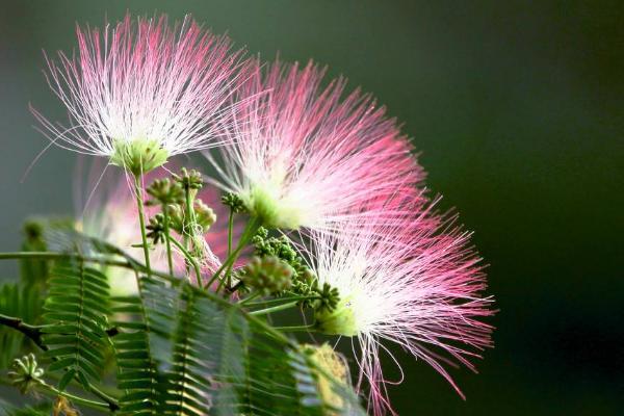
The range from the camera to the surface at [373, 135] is 33.9 centimetres.
